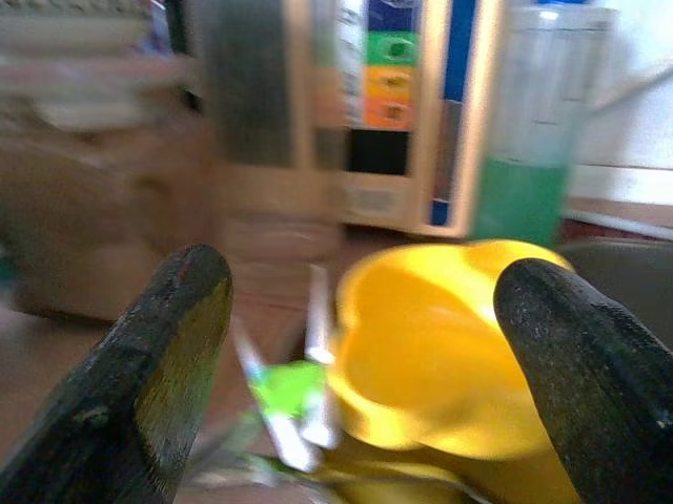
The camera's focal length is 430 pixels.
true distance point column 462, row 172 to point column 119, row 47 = 22 cm
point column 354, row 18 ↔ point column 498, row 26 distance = 9 cm
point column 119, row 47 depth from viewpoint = 20 cm
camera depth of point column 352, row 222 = 33 cm
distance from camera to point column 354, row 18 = 26 cm
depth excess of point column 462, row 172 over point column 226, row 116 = 4 cm
